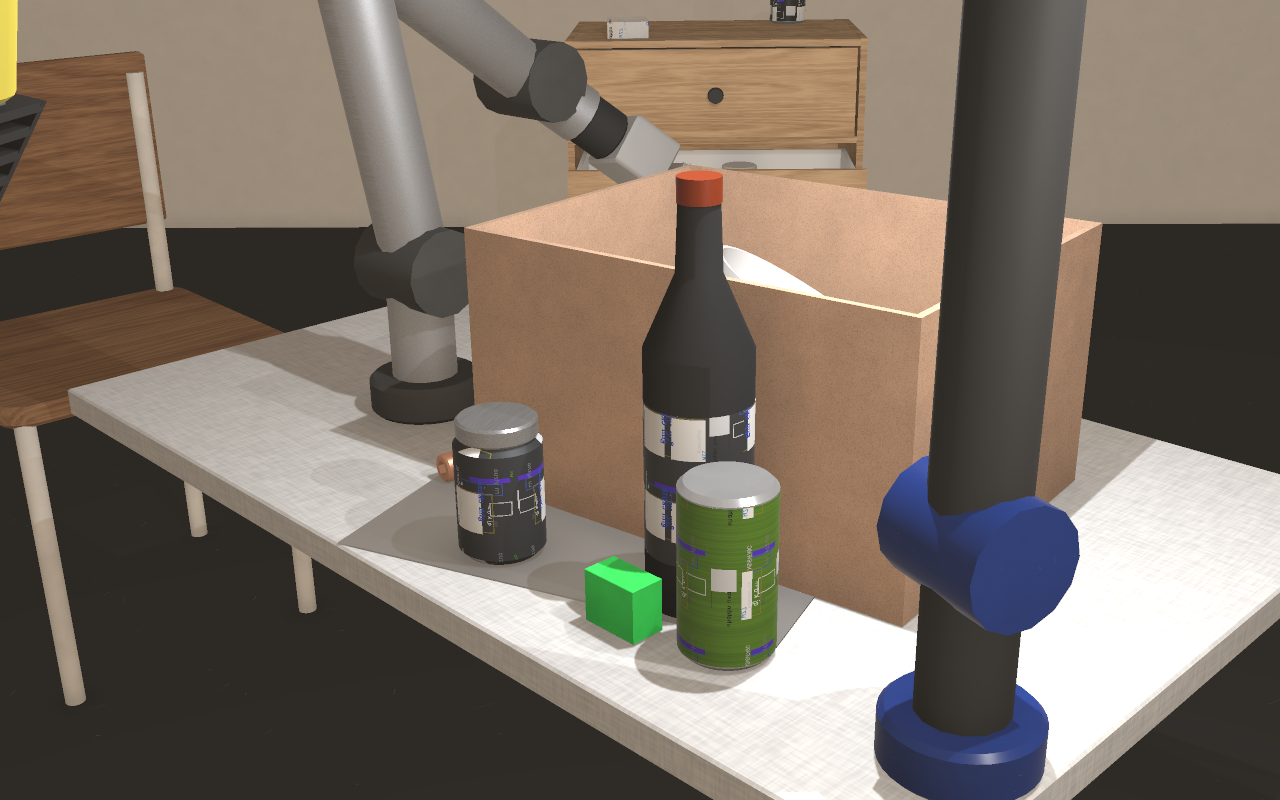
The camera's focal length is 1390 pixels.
In camera coordinates, the can at column 727, row 564 has a depth of 863mm.
Relative to the camera, the block at column 623, row 599 sits at a depth of 921mm.
A straight line from the bottle at column 693, row 373 to the can at column 727, row 564 would be 124mm long.
The bottle at column 693, row 373 lies at roughly 891mm from the camera.
Taking depth into account, the block at column 623, row 599 and the jar at column 499, row 483 are 143mm apart.
The real-world distance between point column 1157, row 612 and point column 639, row 157 is approximately 762mm.
